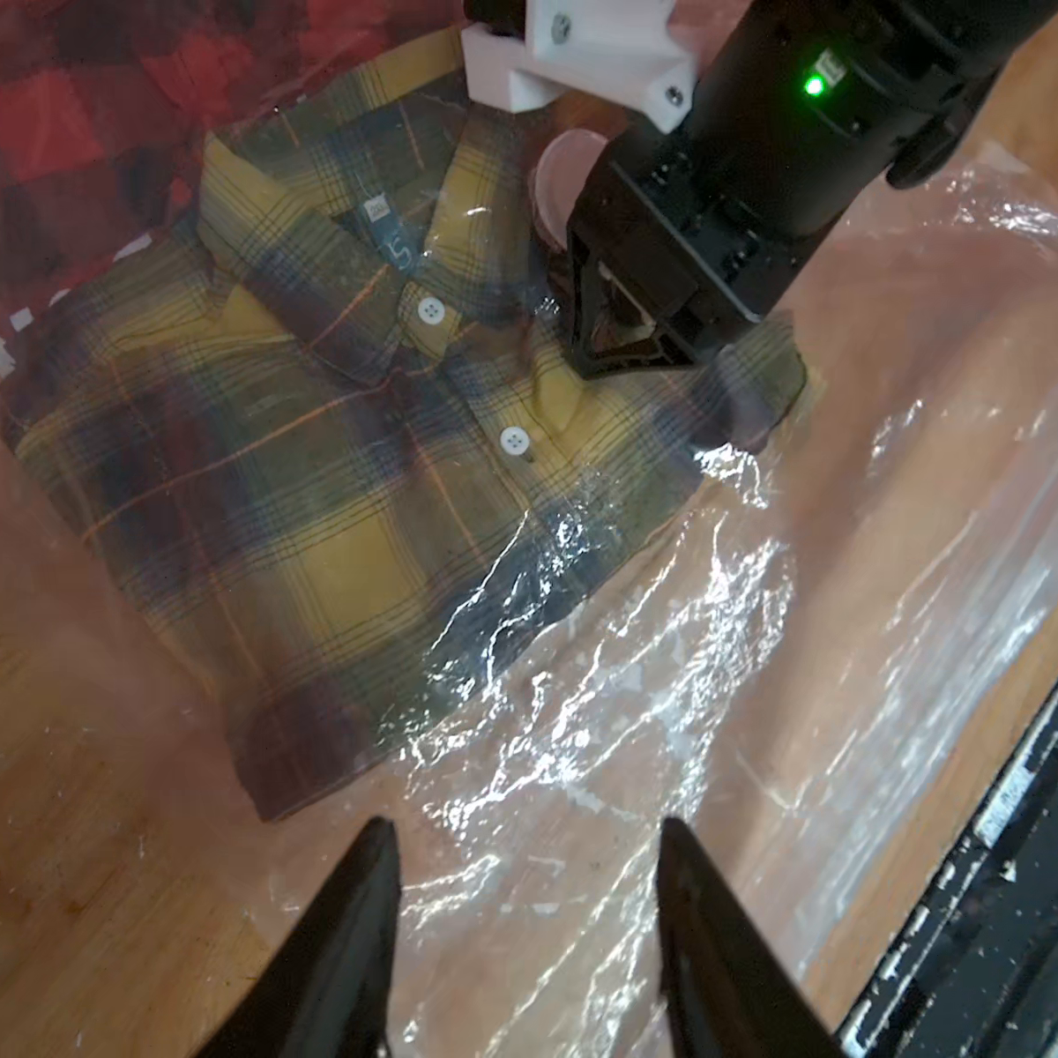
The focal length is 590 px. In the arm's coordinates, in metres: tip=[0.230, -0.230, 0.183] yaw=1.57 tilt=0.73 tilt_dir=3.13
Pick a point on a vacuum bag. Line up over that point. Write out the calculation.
Vacuum bag: at (902, 511)
Spot straight below the gripper: (517, 745)
Offset right in the image ≈ 0.182 m
Offset up in the image ≈ 0.096 m
Image right, in the arm's axes = (cos(yaw), sin(yaw)) = (cos(1.57), sin(1.57)) = (0.001, 1.000)
Image up, in the arm's axes = (-sin(yaw), cos(yaw)) = (-1.000, 0.001)
Move = offset right * image right + offset up * image up = 0.182 * (0.001, 1.000) + 0.096 * (-1.000, 0.001) = (-0.096, 0.182) m
Goal = tip + move = (0.230, -0.230) + (-0.096, 0.182) = (0.134, -0.048) m
Length of the move = sqrt((-0.096)^2 + 0.182^2) = 0.206 m
Lined up already (within 0.02 m)? 0.206 >= 0.02, so no
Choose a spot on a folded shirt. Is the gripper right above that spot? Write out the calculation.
Folded shirt: at (323, 458)
Spot straight below the gripper: (517, 745)
Offset right in the image ≈ -0.080 m
Offset up in the image ≈ 0.109 m
Image right, in the arm's axes = (cos(yaw), sin(yaw)) = (cos(1.57), sin(1.57)) = (0.001, 1.000)
Image up, in the arm's axes = (-sin(yaw), cos(yaw)) = (-1.000, 0.001)
Move = offset right * image right + offset up * image up = -0.080 * (0.001, 1.000) + 0.109 * (-1.000, 0.001) = (-0.109, -0.080) m
Goal = tip + move = (0.230, -0.230) + (-0.109, -0.080) = (0.121, -0.310) m
Length of the move = sqrt((-0.109)^2 + (-0.080)^2) = 0.135 m
Lined up (within 0.02 m)? 0.135 >= 0.02, so no
